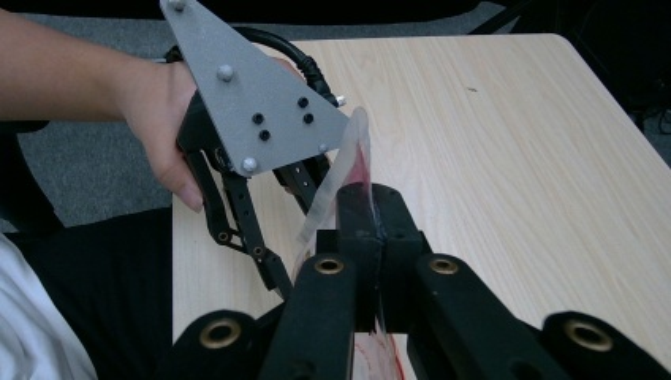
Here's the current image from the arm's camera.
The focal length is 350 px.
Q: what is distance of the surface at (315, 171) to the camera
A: Estimated at 21.8 centimeters.
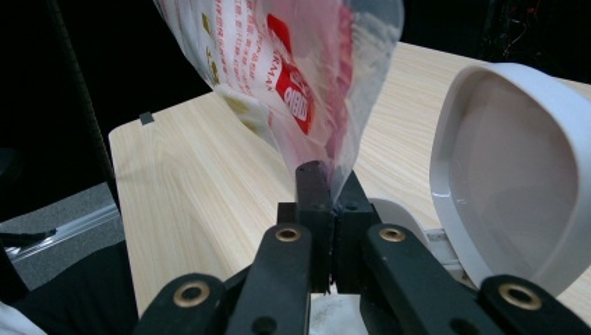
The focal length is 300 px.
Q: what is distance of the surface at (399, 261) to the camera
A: Estimated at 6.1 centimeters.
